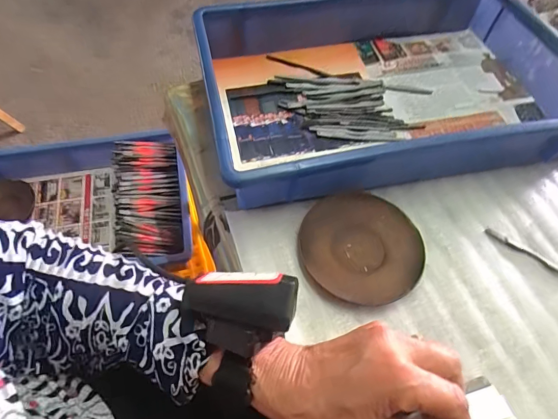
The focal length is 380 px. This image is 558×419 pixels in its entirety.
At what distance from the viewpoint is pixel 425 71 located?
1.769ft

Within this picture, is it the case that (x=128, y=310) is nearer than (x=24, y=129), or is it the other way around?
(x=128, y=310)

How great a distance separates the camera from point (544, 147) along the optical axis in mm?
424

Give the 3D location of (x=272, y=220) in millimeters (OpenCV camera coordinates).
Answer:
(-8, 11, 395)

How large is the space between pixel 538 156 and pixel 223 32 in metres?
0.401

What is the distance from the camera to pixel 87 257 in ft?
0.914

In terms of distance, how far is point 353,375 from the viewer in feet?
0.730

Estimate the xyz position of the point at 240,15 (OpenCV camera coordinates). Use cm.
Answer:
(-5.0, -24.7, 48.0)

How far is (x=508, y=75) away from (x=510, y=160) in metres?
0.171

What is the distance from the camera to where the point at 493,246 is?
15.59 inches

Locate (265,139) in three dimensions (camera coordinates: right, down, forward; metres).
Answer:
(-0.017, -0.084, 0.457)

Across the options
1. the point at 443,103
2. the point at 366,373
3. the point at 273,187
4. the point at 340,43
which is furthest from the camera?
the point at 340,43

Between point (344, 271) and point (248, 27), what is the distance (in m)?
0.341

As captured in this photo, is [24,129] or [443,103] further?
[24,129]

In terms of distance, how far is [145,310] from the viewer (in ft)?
0.858

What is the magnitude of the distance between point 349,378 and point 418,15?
51.8cm

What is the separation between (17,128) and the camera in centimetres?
116.1

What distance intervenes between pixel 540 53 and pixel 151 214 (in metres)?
0.601

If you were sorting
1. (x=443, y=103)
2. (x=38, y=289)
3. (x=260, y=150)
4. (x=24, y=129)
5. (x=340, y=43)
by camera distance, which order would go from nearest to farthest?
(x=38, y=289) < (x=260, y=150) < (x=443, y=103) < (x=340, y=43) < (x=24, y=129)

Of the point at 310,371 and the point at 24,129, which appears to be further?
the point at 24,129

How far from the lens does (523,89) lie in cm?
52.2

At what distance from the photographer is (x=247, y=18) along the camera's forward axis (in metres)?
0.487

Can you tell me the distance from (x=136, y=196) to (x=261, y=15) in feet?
1.208
